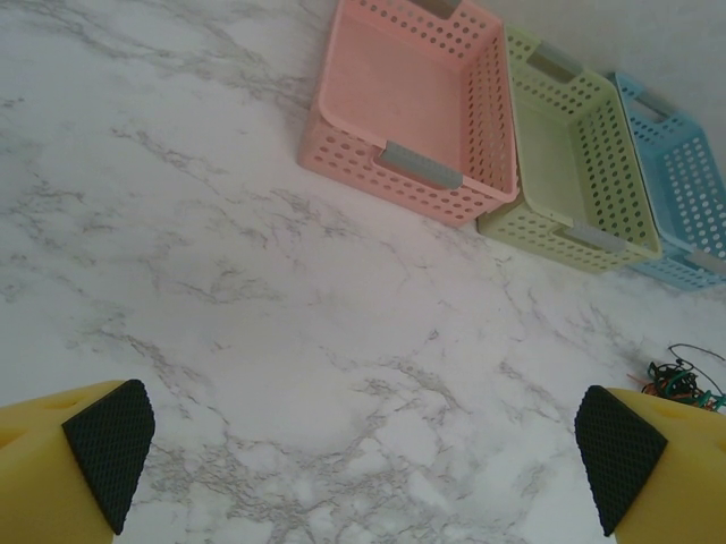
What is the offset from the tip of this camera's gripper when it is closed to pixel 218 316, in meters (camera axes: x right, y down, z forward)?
(-0.112, 0.006, 0.248)

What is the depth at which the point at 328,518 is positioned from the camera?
320 mm

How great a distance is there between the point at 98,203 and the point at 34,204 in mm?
40

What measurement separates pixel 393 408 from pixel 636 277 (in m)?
0.441

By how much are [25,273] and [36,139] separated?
4.37 inches

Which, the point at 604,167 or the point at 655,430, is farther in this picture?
the point at 604,167

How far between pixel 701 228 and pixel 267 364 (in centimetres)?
68.9

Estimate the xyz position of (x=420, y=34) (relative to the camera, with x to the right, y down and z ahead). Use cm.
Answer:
(7.7, -30.8, 57.2)

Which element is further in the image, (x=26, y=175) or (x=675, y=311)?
(x=675, y=311)

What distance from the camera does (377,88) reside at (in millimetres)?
523

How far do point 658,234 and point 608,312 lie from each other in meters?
0.109

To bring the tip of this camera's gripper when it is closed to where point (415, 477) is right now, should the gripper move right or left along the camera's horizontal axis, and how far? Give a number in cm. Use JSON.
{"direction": "right", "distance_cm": 4.4}

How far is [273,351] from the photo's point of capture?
0.351 m

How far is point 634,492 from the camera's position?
0.077 meters

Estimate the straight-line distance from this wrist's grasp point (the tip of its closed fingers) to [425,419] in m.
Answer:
0.312

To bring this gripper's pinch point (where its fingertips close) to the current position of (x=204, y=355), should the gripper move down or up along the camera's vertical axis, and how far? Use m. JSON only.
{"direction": "down", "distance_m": 0.033}

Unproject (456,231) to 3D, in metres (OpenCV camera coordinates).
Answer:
(0.106, -0.044, 0.492)

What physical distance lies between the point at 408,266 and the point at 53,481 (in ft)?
1.279

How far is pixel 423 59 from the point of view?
1.919ft

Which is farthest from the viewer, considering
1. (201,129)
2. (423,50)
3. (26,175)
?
(423,50)

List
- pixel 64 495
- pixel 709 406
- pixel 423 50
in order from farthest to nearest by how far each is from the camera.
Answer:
pixel 423 50
pixel 709 406
pixel 64 495

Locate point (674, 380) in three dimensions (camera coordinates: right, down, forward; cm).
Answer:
(35.7, 12.5, 49.9)

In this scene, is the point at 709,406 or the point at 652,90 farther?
the point at 652,90

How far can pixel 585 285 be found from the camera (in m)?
0.555

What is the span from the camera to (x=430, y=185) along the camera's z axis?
0.424 m

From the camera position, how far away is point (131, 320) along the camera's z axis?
0.315 m

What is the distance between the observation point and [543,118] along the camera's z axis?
2.162 feet
